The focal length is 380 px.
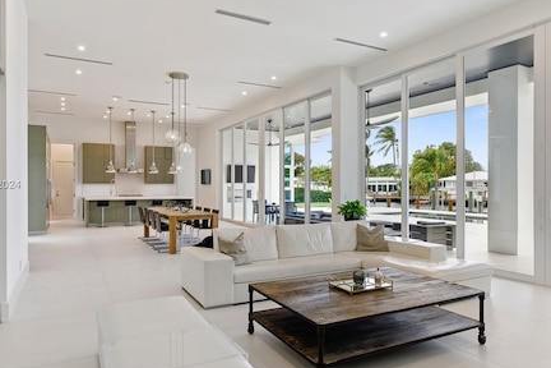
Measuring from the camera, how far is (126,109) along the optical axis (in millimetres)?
11741

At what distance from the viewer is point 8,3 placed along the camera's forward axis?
374 centimetres

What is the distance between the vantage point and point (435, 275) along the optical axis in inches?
169

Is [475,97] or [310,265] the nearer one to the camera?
[310,265]

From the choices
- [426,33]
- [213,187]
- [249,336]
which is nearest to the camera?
[249,336]

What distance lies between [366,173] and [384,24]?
3094 mm

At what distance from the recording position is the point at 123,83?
8956 millimetres

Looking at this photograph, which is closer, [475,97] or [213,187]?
[475,97]

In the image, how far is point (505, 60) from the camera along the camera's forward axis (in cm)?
574

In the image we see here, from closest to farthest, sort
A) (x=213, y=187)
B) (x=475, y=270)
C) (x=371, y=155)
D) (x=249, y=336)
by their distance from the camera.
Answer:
(x=249, y=336) < (x=475, y=270) < (x=371, y=155) < (x=213, y=187)

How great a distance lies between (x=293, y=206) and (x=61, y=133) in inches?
329

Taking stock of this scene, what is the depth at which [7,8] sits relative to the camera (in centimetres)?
369

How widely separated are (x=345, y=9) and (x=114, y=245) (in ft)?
20.7

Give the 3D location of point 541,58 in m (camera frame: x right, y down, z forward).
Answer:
(3.45, -1.63, 5.06)

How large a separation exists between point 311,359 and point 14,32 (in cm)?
465

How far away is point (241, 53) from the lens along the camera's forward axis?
715cm

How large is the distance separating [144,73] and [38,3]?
3.23 m

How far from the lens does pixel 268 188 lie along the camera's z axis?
11.2 metres

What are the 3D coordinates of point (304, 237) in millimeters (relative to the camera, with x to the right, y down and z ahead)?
(374, 707, 5084)

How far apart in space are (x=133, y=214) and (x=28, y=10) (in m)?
7.63

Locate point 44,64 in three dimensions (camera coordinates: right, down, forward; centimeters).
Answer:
(-464, -238, 750)

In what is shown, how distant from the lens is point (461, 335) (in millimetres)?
3377
